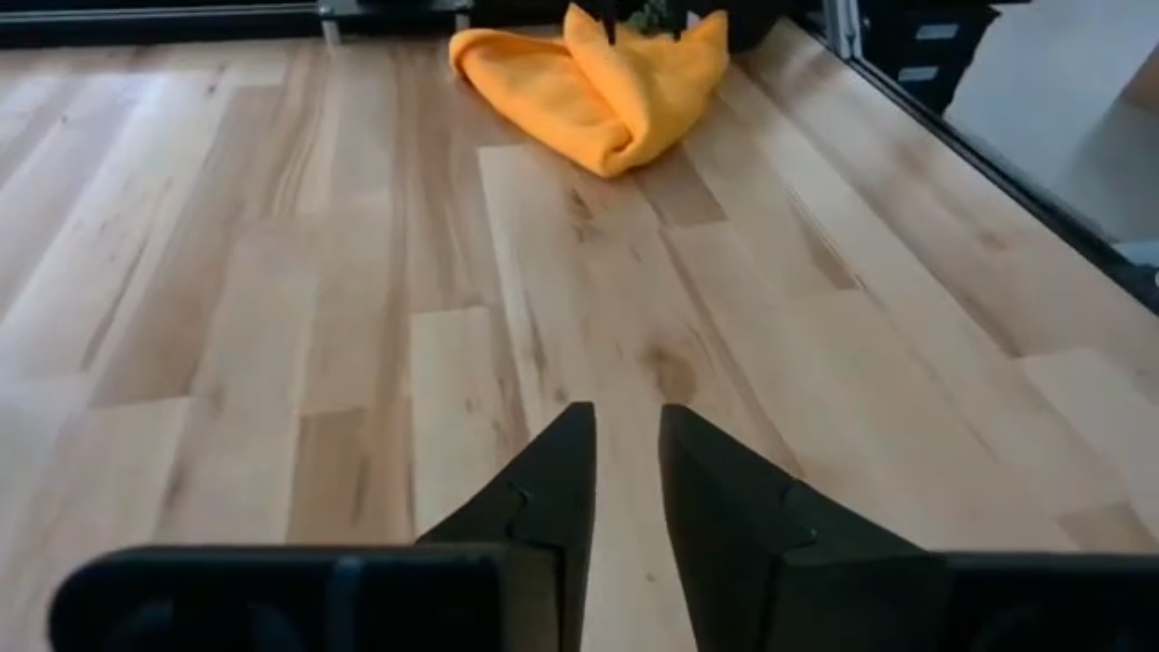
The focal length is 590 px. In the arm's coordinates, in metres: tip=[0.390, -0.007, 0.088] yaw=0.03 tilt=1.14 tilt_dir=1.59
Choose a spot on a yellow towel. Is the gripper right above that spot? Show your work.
Yellow towel: at (605, 98)
Where the gripper would land: (612, 626)
Gap right in the image ≈ 0.005 m
Gap up in the image ≈ 0.315 m
Image right, in the arm's axes = (cos(yaw), sin(yaw)) = (cos(0.03), sin(0.03)) = (1.000, 0.030)
Image up, in the arm's axes = (-sin(yaw), cos(yaw)) = (-0.030, 1.000)
Move = gap right · image right + gap up · image up = 0.005 · (1.000, 0.030) + 0.315 · (-0.030, 1.000) = (-0.004, 0.315) m
Goal = tip + move = (0.390, -0.007) + (-0.004, 0.315) = (0.386, 0.308) m
Distance to move = √((-0.004)² + 0.315²) = 0.315 m
Lined up (within 0.02 m)? 0.315 ≥ 0.02, so no
